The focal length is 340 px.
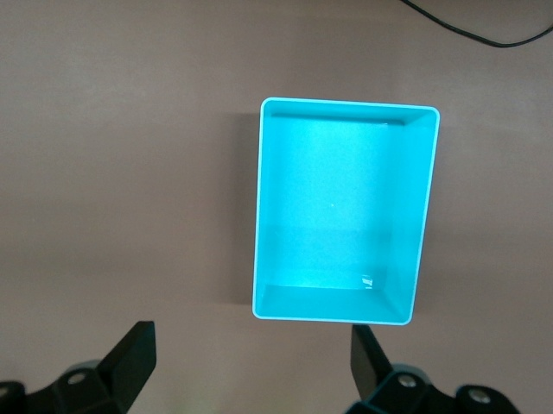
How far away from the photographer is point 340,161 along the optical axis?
56.2 cm

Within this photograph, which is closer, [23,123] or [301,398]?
[23,123]

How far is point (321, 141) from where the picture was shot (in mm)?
557

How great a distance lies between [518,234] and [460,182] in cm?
14.4

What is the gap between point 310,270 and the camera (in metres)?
0.596

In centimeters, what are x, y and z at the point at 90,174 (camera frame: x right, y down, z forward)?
(-32.0, -5.8, 56.5)

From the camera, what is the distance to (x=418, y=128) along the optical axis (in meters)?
0.491

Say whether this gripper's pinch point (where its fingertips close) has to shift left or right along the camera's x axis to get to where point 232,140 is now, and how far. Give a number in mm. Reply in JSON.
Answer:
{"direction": "left", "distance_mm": 67}

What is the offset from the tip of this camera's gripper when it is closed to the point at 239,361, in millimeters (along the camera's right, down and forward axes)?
(-62, 229, 462)

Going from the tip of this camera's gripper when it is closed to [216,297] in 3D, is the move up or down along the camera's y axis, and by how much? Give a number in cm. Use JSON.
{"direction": "down", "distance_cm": 10.1}

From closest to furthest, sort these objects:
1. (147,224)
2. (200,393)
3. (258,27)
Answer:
(258,27) → (147,224) → (200,393)

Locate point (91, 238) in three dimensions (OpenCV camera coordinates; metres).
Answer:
(-0.330, 0.053, 0.584)

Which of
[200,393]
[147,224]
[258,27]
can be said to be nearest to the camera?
[258,27]

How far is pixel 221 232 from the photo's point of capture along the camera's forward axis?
0.583m

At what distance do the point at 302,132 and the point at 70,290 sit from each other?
502 millimetres

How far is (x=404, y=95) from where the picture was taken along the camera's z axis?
54.4 centimetres

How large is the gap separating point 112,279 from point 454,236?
61.2 cm

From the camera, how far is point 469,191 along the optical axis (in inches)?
22.48

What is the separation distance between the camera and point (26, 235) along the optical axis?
0.583 m

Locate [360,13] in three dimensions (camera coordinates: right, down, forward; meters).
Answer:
(0.130, -0.308, 0.523)

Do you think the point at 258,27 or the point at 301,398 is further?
the point at 301,398

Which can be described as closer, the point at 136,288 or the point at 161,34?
the point at 161,34

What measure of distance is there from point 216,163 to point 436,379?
0.576 metres

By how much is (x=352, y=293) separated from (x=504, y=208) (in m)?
0.302

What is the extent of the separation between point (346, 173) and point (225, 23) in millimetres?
310

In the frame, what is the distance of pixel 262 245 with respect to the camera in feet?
1.810

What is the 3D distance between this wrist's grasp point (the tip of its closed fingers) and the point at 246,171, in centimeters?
42.2
